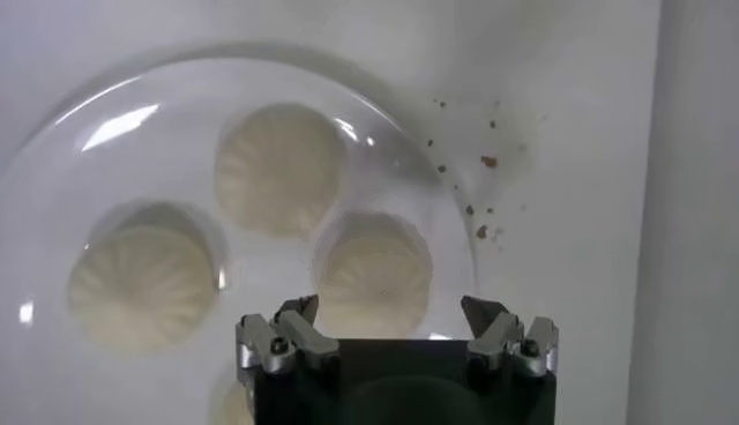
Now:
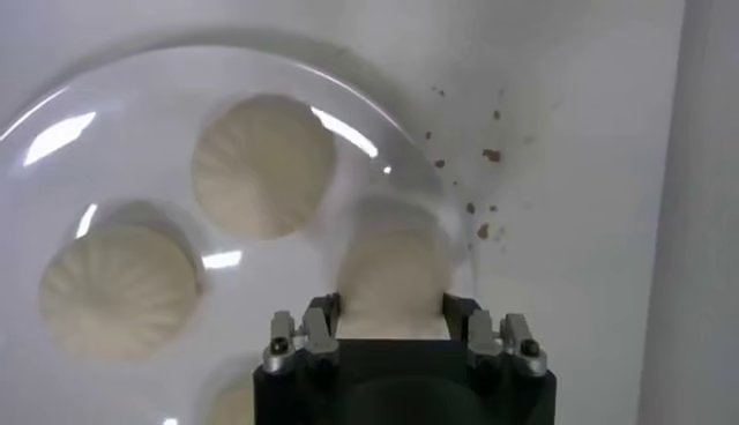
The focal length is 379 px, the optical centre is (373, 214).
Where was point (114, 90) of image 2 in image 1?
[144, 98]
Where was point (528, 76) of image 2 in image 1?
[521, 89]
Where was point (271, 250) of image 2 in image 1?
[285, 248]
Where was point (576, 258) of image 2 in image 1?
[568, 257]
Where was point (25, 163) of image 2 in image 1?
[60, 165]
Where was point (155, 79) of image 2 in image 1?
[181, 88]
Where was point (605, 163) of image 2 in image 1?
[593, 169]
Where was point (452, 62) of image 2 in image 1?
[452, 76]
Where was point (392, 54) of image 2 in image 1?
[397, 68]
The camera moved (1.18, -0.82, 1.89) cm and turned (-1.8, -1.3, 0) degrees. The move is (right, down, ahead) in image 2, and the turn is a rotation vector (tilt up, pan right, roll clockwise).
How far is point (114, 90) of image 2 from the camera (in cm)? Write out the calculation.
In image 1: (144, 98)
Lens distortion: small
Without the rotation = (144, 98) rotated by (1.8, 1.3, 0) degrees = (153, 86)
Parallax in x = 153 - 114 = 39 px
Pixels from centre = 153 - 373 = -220 px
Depth = (focal length × move right - pixels from centre × move ahead) / parallax = (379 × 1.18 - (-220) × 1.89) / 39 = (447.22 - (-415.8)) / 39 = 863.02 / 39 = 22.1 cm
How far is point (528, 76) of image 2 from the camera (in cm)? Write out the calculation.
In image 1: (521, 89)
Lens distortion: small
Without the rotation = (521, 89) rotated by (1.8, 1.3, 0) degrees = (533, 74)
Parallax in x = 533 - 528 = 5 px, too small to triangulate
Depth ≈ 28.9 cm
